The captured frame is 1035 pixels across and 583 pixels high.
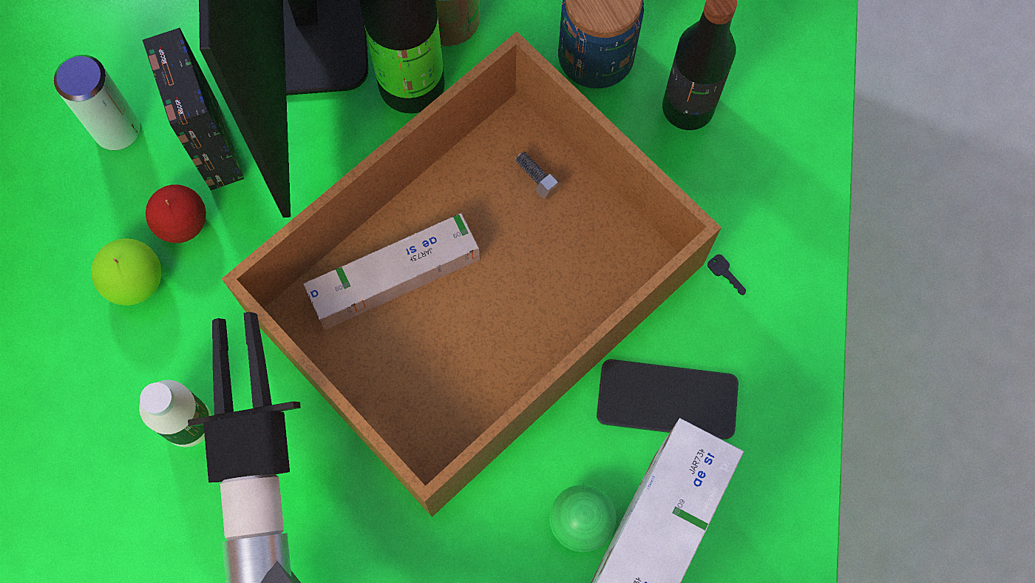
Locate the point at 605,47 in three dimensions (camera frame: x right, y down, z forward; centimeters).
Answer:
(9.4, -25.9, 132.4)

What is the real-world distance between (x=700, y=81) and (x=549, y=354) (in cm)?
32.7

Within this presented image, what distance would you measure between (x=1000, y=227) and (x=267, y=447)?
143.2 centimetres

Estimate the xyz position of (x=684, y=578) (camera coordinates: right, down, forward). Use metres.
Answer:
(0.170, 0.292, 1.264)

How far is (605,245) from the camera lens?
1.36m

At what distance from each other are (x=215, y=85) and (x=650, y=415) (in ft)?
2.03

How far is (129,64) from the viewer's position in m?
1.43

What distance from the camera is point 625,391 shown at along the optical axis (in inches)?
51.66

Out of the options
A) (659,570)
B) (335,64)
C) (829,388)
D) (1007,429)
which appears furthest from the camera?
(1007,429)

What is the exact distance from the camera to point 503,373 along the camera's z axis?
1.32 metres

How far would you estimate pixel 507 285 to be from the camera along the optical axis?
135.1 centimetres

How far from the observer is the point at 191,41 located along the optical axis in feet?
4.71

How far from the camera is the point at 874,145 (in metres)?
2.12

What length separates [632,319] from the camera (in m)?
1.27

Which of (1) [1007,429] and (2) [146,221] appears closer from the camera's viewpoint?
(2) [146,221]

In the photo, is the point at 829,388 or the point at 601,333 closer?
the point at 601,333

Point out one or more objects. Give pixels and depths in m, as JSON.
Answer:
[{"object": "bottle", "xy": [173, 412], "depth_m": 1.206}, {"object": "key", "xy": [724, 271], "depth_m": 1.356}]

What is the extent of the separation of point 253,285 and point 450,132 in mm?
272
